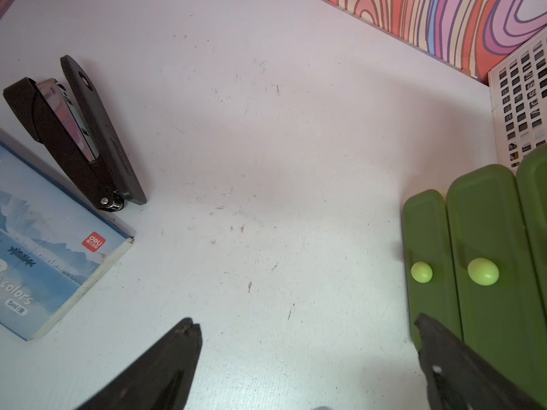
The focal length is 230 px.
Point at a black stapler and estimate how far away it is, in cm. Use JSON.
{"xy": [82, 142], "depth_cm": 22.4}
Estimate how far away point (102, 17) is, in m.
0.29
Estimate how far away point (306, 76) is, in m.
0.36
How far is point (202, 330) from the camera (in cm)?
23.9
